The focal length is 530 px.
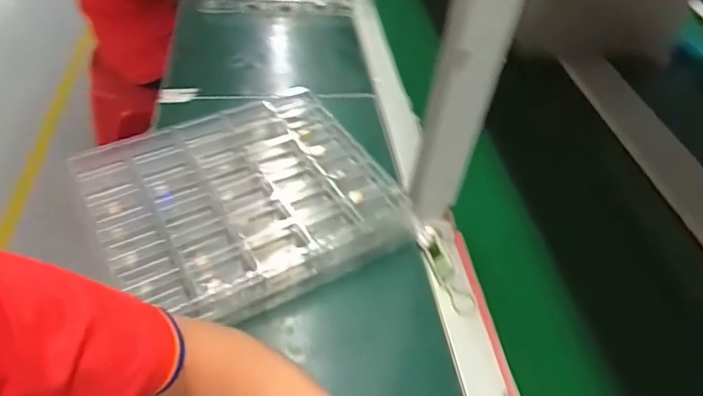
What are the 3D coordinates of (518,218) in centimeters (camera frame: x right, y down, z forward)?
(28.5, 3.5, 90.0)

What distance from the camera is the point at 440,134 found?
0.523 meters

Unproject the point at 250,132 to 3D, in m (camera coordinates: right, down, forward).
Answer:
(-0.118, -0.077, 0.616)

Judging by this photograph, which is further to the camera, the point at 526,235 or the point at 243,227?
the point at 526,235

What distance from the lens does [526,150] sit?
2.762ft

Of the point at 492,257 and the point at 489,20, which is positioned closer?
the point at 489,20

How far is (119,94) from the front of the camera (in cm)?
120.8

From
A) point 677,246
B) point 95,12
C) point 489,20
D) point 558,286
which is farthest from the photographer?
point 95,12

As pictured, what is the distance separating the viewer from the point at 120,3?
1.020m

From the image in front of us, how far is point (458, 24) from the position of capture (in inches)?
16.90

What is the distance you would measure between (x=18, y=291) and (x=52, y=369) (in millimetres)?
46

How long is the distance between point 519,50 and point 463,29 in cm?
47.1

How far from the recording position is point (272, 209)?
53.7 cm

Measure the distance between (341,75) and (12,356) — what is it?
0.602 m

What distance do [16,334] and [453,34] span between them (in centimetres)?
36.9

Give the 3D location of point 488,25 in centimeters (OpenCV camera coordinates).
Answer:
(11.1, -13.9, 42.5)

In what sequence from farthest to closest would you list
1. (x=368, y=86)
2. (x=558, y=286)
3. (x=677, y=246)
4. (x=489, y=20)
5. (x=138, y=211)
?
(x=558, y=286)
(x=677, y=246)
(x=368, y=86)
(x=138, y=211)
(x=489, y=20)

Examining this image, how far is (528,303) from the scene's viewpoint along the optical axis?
93.4 centimetres

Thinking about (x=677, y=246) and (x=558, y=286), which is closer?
(x=677, y=246)

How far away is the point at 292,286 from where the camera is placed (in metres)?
0.509

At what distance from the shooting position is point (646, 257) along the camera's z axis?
86.0cm

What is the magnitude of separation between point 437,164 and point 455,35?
5.85 inches

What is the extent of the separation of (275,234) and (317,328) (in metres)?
0.103
